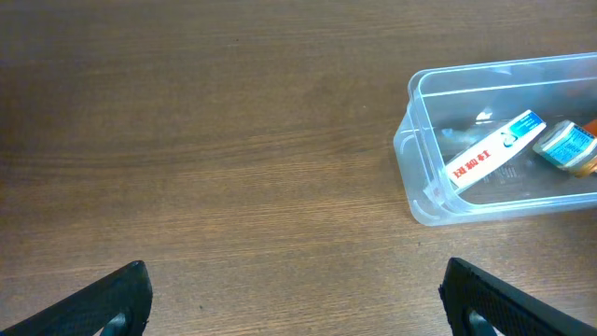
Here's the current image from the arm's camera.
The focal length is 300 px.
Please estimate how far the spot at <364, 63> lies from the spot at <480, 231>.
1) 9.6 inches
2) 5.0 inches
1)
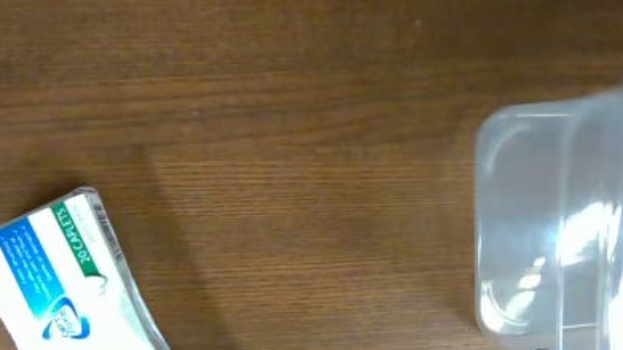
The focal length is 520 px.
Please estimate how far the spot at <489, 70> lies from the spot at <43, 274>.
1) 8.8 inches
2) 17.7 inches
1)
